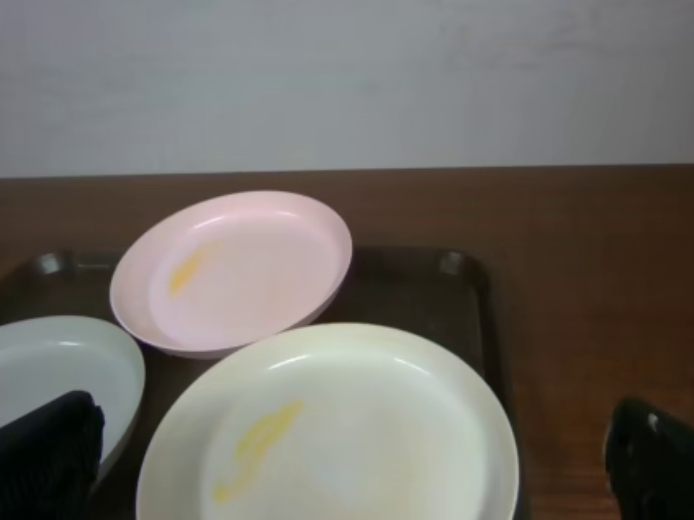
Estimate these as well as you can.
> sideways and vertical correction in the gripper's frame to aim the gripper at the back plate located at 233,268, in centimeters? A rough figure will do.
Left 10 cm and down 15 cm.
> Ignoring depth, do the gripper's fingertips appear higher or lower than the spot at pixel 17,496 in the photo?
Higher.
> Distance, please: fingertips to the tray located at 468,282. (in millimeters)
Roughly 335 mm.
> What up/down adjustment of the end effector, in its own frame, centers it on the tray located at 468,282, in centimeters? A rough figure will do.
Down 14 cm.
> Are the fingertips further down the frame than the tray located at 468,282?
Yes.
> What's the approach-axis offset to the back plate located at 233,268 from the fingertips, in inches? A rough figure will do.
Roughly 13 in.
